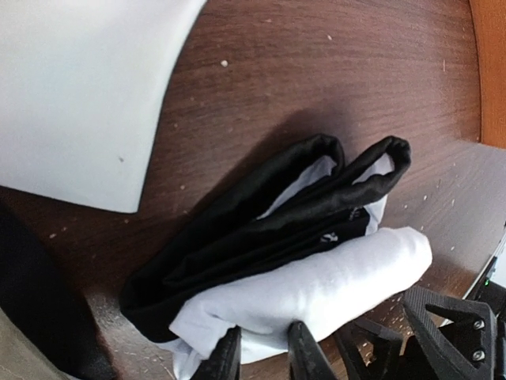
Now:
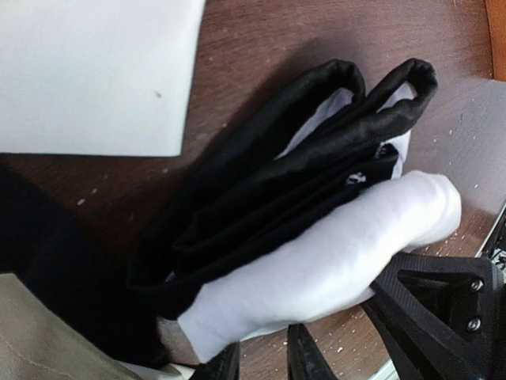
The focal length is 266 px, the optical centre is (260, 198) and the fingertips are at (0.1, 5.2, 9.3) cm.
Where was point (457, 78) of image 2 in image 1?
[439, 144]
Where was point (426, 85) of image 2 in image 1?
[400, 161]
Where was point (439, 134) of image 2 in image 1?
[412, 199]
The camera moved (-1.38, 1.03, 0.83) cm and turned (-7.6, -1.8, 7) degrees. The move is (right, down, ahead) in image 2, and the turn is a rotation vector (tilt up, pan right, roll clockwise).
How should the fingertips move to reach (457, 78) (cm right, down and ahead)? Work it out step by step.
Same point in image 1: (439, 144)
Lens distortion: too large to triangulate
Depth ~ 14.3 cm
Right of the camera ~ 14.3 cm
Down from the camera ~ -8.6 cm
From the fingertips = (right, down, depth) - fingertips = (14.3, -8.6, 14.3) - (0.1, 5.2, 9.3) = (14.2, -13.8, 5.0) cm
Between the fingers? no
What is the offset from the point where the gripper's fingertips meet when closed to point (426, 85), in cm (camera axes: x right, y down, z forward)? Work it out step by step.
Same point in image 1: (400, 161)
Lens distortion: too large to triangulate
Depth ~ 7.5 cm
Right of the camera ~ 5.8 cm
Down from the camera ~ -4.0 cm
From the fingertips = (right, down, depth) - fingertips = (5.8, -4.0, 7.5) - (0.1, 5.2, 9.3) = (5.7, -9.2, -1.8) cm
Between the fingers? no
